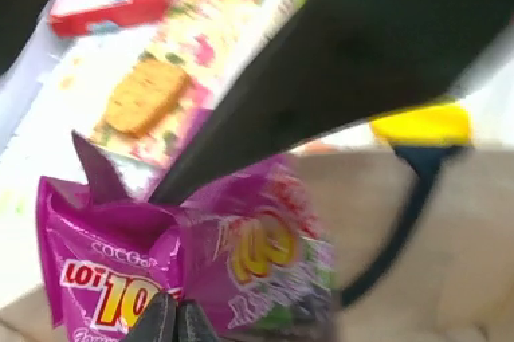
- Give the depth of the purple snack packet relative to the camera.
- roughly 6.3 inches
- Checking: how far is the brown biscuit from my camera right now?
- roughly 25.7 inches
